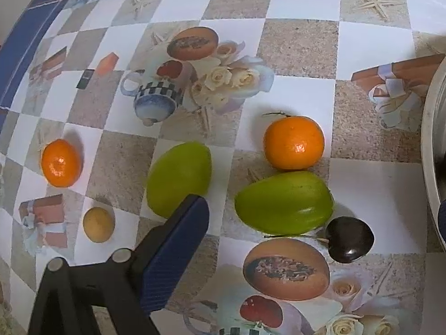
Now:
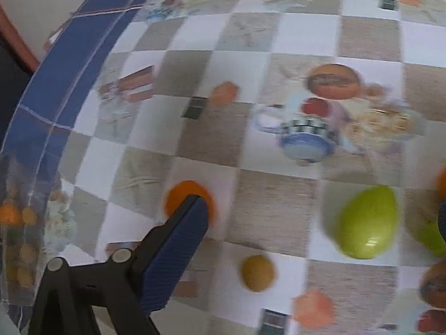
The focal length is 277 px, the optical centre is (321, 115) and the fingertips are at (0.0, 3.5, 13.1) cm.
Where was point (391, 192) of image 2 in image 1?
[207, 151]
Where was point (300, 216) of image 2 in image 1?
[139, 173]
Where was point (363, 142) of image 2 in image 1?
[203, 101]
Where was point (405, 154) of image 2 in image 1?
[243, 112]
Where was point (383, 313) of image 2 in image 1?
[202, 286]
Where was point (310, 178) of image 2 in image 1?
[151, 137]
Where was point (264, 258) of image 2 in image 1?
[107, 212]
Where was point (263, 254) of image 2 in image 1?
[107, 209]
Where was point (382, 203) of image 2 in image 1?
[183, 162]
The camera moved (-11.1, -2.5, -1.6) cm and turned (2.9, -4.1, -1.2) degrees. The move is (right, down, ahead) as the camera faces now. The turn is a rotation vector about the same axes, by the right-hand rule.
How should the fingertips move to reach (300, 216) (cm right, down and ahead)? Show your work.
In image 1: (139, 173)
Lens distortion: too large to triangulate
Depth by eye ≈ 19.7 cm
Right of the camera ≈ -1.6 cm
Down from the camera ≈ 7.5 cm
From the fingertips = (right, down, depth) - fingertips = (-1.6, 7.5, 19.7) - (0.0, 3.5, 13.1) = (-1.6, 4.0, 6.6) cm
Between the fingers? no
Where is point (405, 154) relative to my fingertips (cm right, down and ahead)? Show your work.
In image 1: (243, 112)
Lens distortion: small
With the camera's turn undone = (243, 112) rotated by (-2.9, 4.1, 1.2) degrees = (264, 125)
Parallax in x = 264 - 405 = -141 px
Pixels from centre = 264 - 321 = -57 px
Depth = (focal length * move right - pixels from centre * move ahead) / parallax = (277 * (-11.1) - (-57) * (-1.6)) / (-141) = (-3074.7 - 91.2) / (-141) = -3165.9 / (-141) = 22.5 cm
Right of the camera ≈ 7.1 cm
Down from the camera ≈ 3.3 cm
From the fingertips = (right, down, depth) - fingertips = (7.1, 3.3, 22.5) - (0.0, 3.5, 13.1) = (7.1, -0.2, 9.4) cm
Between the fingers? no
